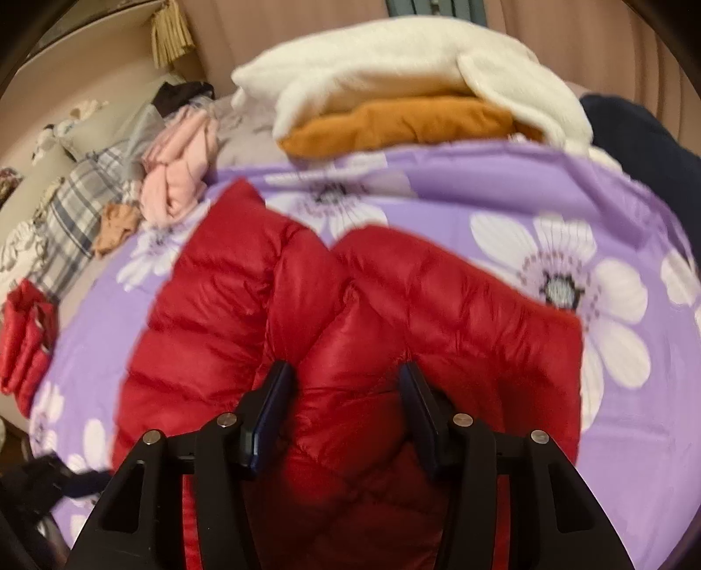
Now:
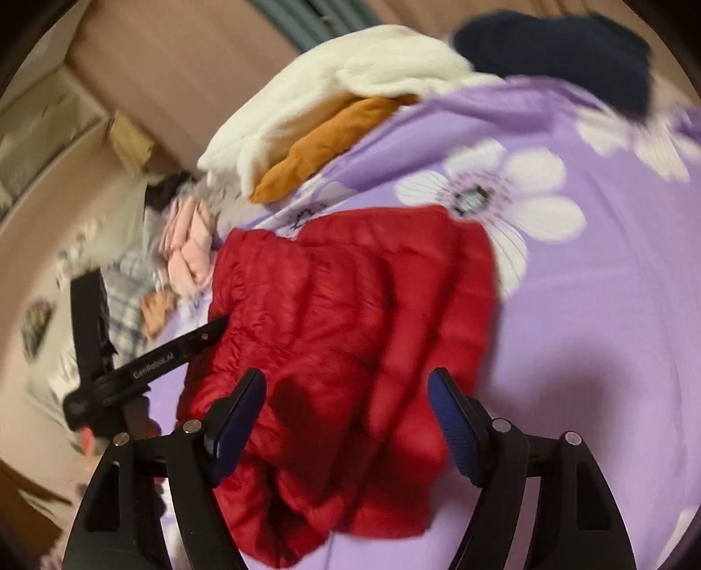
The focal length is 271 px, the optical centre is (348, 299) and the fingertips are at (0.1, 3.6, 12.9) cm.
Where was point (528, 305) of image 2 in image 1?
[590, 451]
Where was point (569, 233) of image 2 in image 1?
[635, 380]
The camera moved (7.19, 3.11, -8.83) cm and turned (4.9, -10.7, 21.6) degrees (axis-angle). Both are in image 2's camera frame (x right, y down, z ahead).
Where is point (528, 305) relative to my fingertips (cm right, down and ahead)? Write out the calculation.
Same point in image 1: (590, 451)
Lens distortion: too large to triangulate
Depth by eye ≈ 14.5 cm
Right of the camera ≈ 11.5 cm
Down from the camera ≈ 0.4 cm
From the fingertips = (right, down, depth) - fingertips = (11.5, 0.4, 14.5) - (0.1, 3.6, 12.9) = (11.4, -3.2, 1.6) cm
Between the fingers? no
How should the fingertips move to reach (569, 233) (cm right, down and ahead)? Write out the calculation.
Same point in image 1: (635, 380)
Lens distortion: too large to triangulate
Depth by eye ≈ 14.4 cm
Right of the camera ≈ 16.1 cm
Down from the camera ≈ -4.8 cm
From the fingertips = (right, down, depth) - fingertips = (16.1, -4.8, 14.4) - (0.1, 3.6, 12.9) = (16.0, -8.4, 1.5) cm
Between the fingers? no
